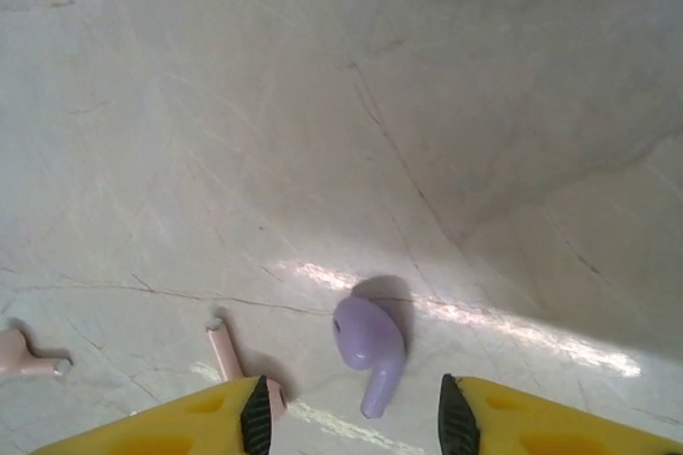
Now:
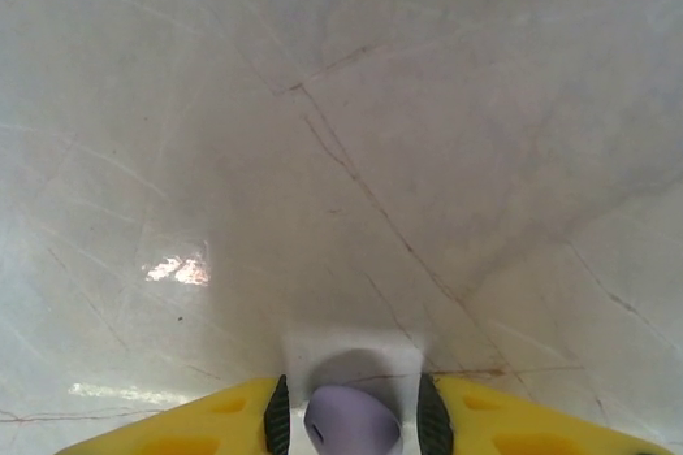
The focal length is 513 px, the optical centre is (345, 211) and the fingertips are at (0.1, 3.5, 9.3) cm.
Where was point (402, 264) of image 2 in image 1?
[415, 206]
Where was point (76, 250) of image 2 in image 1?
[203, 167]
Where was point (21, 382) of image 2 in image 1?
[156, 262]
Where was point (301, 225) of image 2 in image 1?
[347, 166]
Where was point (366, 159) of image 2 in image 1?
[394, 121]
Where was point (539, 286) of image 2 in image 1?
[518, 239]
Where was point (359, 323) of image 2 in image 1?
[381, 250]
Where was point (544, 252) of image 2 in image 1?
[523, 210]
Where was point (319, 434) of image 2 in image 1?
[338, 327]
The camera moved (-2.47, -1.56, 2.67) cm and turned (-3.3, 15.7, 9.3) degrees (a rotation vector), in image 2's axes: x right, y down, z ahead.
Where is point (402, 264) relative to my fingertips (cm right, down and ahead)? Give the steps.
Match in image 1: (415, 206)
Lens distortion: small
With the camera's turn undone = (415, 206) rotated by (3.3, -15.7, -9.3) degrees = (270, 177)
Parallax in x = 270 − 402 = -132 px
Pixels from centre = 270 − 345 = -75 px
Depth = (focal length × move right − pixels from centre × move ahead) ÷ parallax = (513 × (-2.47) − (-75) × 2.67) ÷ (-132) = (-1267.11 − (-200.25)) ÷ (-132) = -1066.86 ÷ (-132) = 8.1 cm
Right of the camera = (x − centre x) × depth ÷ focal length = (402 − 345) × 8.1 ÷ 513 = 0.9 cm
Down from the camera = (y − centre y) × depth ÷ focal length = (264 − 211) × 8.1 ÷ 513 = 0.8 cm
Offset = (right, down, depth) − fingertips = (0.9, 0.8, 8.1) − (0.1, 3.5, 9.3) = (0.8, -2.7, -1.2) cm
Between the fingers? no
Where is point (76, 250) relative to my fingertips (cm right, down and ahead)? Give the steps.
Match in image 1: (203, 167)
Lens distortion: small
With the camera's turn undone = (203, 167) rotated by (3.3, -15.7, -9.3) degrees = (25, 169)
Parallax in y = 169 − 250 = -81 px
Pixels from centre = 169 − 211 = -42 px
Depth = (focal length × move down − pixels from centre × move ahead) ÷ parallax = (513 × (-1.56) − (-42) × 2.67) ÷ (-81) = (-800.28 − (-112.14)) ÷ (-81) = -688.14 ÷ (-81) = 8.5 cm
Right of the camera = (x − centre x) × depth ÷ focal length = (76 − 345) × 8.5 ÷ 513 = -4.5 cm
Down from the camera = (y − centre y) × depth ÷ focal length = (250 − 211) × 8.5 ÷ 513 = 0.6 cm
Offset = (right, down, depth) − fingertips = (-4.5, 0.6, 8.5) − (0.1, 3.5, 9.3) = (-4.6, -2.9, -0.8) cm
Between the fingers? no
